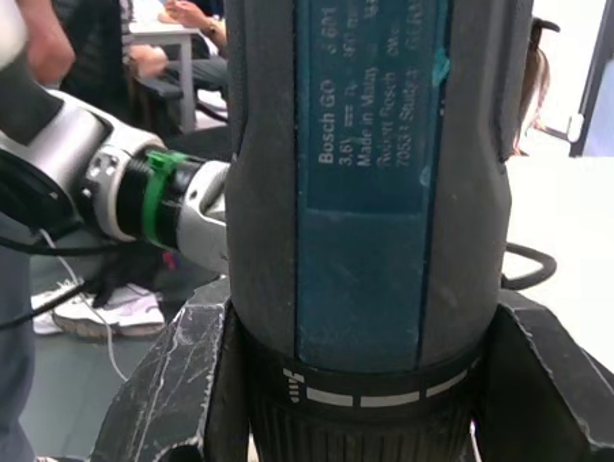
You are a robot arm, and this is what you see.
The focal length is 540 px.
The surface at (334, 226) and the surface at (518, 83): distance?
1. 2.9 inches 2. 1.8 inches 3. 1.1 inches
3.

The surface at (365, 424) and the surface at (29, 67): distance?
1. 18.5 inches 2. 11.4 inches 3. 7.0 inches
2.

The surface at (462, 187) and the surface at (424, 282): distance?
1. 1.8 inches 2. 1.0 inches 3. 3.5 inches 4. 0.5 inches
4.

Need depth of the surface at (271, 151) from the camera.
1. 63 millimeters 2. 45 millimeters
1.

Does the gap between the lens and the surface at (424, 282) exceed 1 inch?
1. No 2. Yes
2.

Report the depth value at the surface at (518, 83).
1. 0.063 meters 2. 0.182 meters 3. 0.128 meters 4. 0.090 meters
1.

